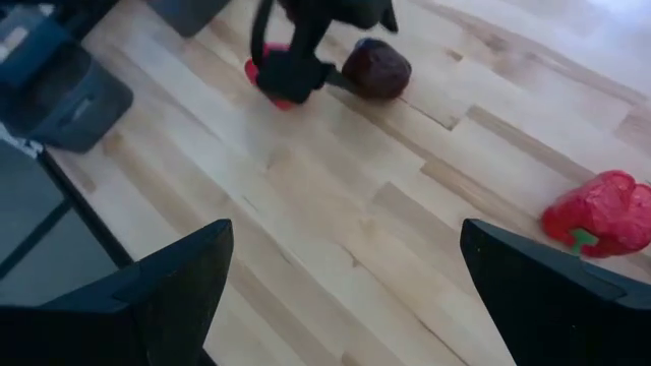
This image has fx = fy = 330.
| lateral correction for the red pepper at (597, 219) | right |
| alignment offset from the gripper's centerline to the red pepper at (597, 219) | right: 8.4 inches, down: 2.6 inches |
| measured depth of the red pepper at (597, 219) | 10.7 inches |
